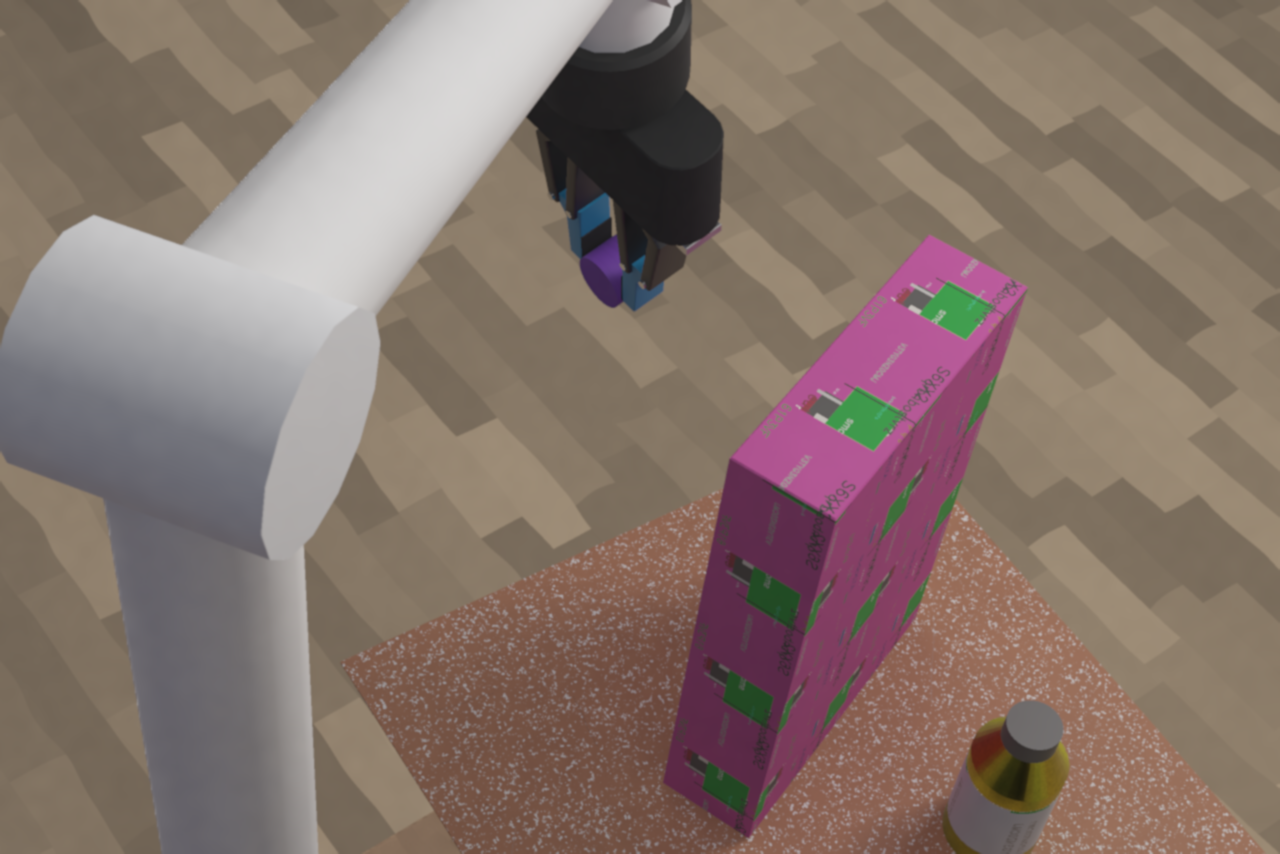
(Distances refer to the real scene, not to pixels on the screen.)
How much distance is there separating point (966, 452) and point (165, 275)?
2.105 feet

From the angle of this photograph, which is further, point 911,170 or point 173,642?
point 911,170

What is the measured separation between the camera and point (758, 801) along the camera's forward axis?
115.0 centimetres

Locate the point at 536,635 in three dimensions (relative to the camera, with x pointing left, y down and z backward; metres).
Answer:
(0.060, 0.121, -1.253)

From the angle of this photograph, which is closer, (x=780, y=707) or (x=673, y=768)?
(x=780, y=707)

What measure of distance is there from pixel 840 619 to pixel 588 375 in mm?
1173

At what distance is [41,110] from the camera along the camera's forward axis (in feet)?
7.91

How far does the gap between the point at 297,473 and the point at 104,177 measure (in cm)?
184.8

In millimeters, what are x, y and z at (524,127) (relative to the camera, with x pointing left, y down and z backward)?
(132, -342, -2471)

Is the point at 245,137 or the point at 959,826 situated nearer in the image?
the point at 959,826

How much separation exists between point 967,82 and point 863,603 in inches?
62.50

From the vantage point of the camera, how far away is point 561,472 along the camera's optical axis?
2154 mm

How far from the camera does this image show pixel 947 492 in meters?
1.16

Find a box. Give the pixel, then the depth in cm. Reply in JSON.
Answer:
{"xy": [835, 529], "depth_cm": 96.9}

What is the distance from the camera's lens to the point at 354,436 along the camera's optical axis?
0.64m

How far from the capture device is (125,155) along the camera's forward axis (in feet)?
7.81

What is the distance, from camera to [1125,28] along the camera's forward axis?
2.69 metres

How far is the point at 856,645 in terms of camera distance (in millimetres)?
1163
